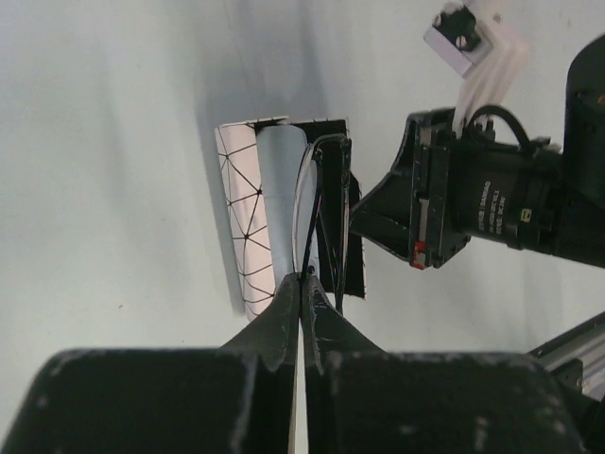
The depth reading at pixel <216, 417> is 3.1 centimeters.
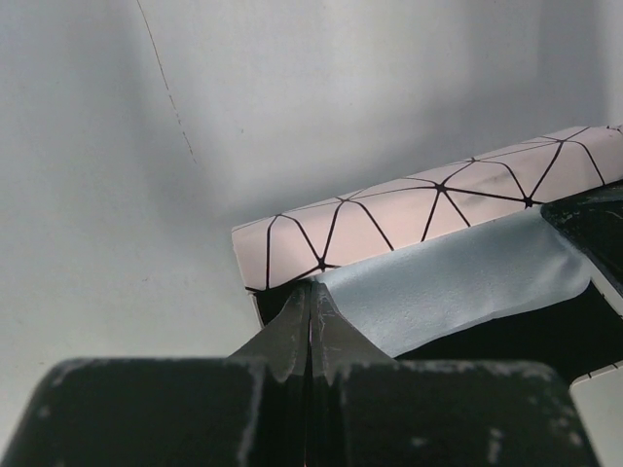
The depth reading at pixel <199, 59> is 14.2 centimeters.
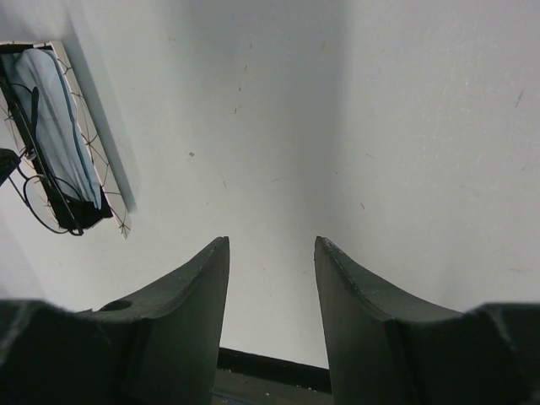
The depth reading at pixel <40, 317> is 3.5 centimeters.
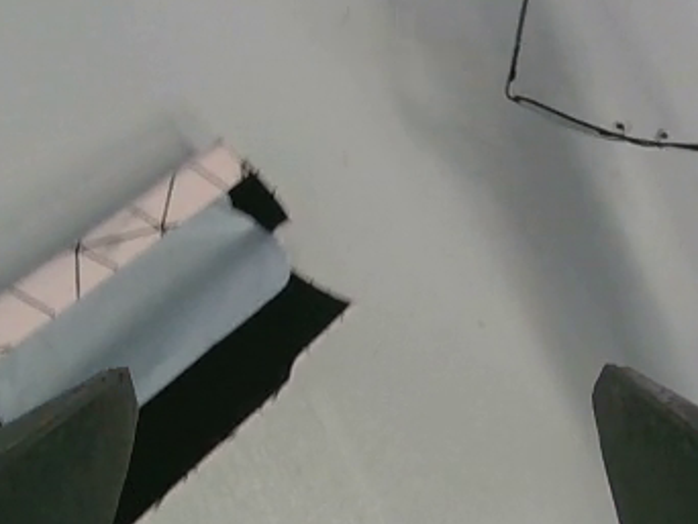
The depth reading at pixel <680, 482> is 10.6 centimeters.
